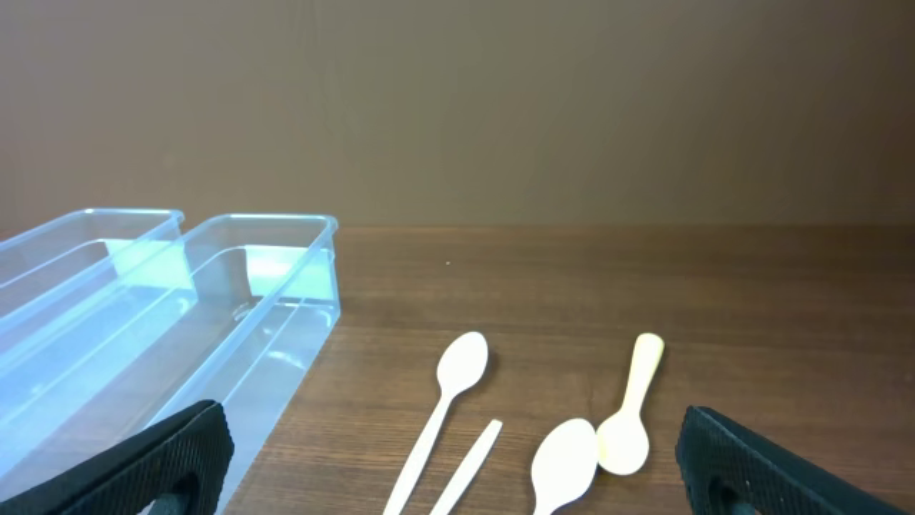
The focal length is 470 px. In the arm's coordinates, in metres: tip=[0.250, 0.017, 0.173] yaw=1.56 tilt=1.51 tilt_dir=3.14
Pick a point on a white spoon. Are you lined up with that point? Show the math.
White spoon: at (621, 431)
Where the gripper would land if lowered straight down: below the image
Gap right in the image ≈ 0.105 m
Gap up in the image ≈ 0.153 m
Image right, in the arm's axes = (cos(yaw), sin(yaw)) = (cos(1.56), sin(1.56)) = (0.011, 1.000)
Image up, in the arm's axes = (-sin(yaw), cos(yaw)) = (-1.000, 0.011)
Move = gap right * image right + gap up * image up = 0.105 * (0.011, 1.000) + 0.153 * (-1.000, 0.011) = (-0.152, 0.107) m
Goal = tip + move = (0.250, 0.017) + (-0.152, 0.107) = (0.098, 0.124) m
Length of the move = sqrt((-0.152)^2 + 0.107^2) = 0.186 m
Lined up (within 0.02 m)? 0.186 >= 0.02, so no
